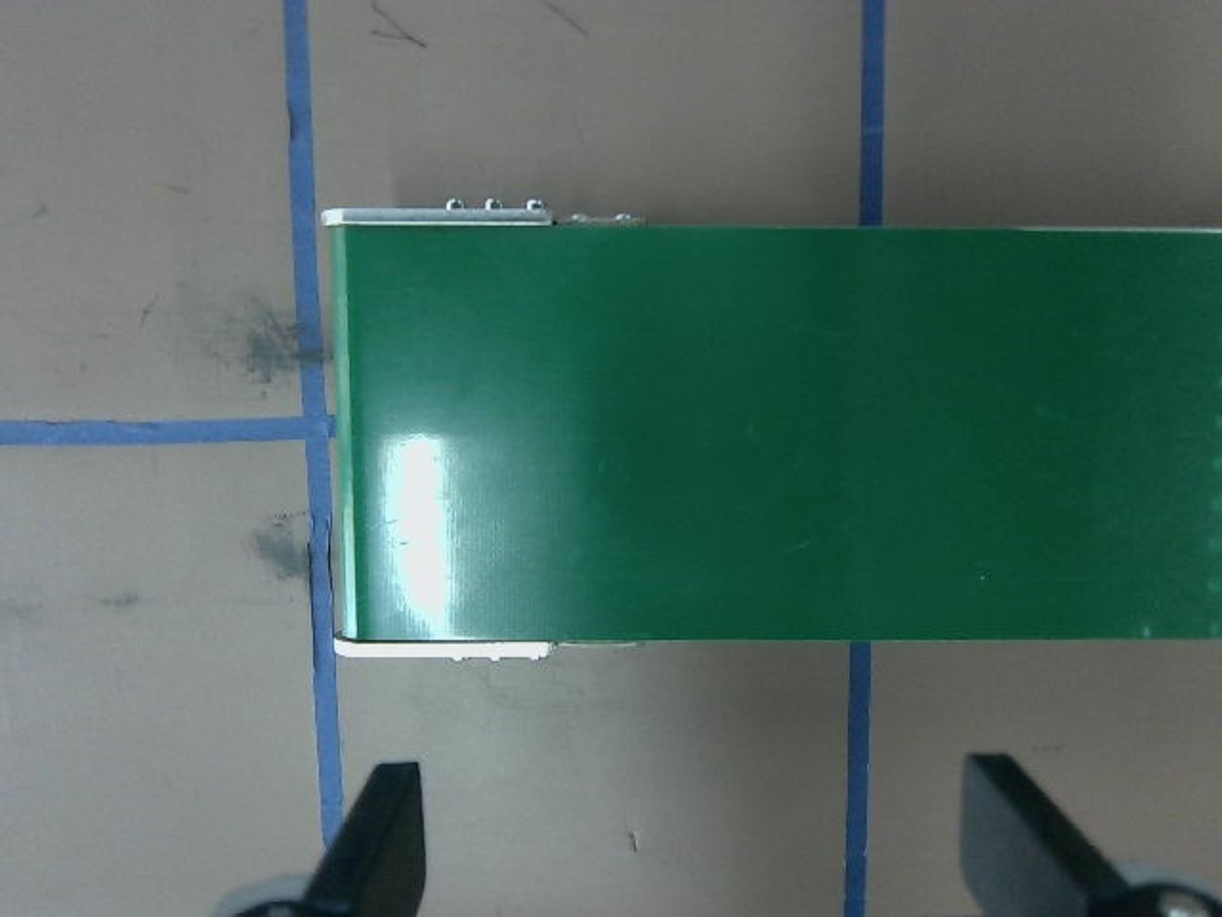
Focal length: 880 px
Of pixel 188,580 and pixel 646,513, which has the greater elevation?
pixel 646,513

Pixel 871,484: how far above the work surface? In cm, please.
around 6.9 centimetres

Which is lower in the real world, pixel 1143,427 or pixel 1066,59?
pixel 1066,59

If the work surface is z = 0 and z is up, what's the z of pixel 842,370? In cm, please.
around 6.9 centimetres

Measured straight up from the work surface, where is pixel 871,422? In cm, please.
around 6.9 centimetres

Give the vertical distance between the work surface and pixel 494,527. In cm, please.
around 6.9 centimetres

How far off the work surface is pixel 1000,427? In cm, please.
around 6.9 centimetres

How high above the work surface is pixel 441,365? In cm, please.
around 6.9 centimetres

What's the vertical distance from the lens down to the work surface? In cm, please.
around 38.7 centimetres

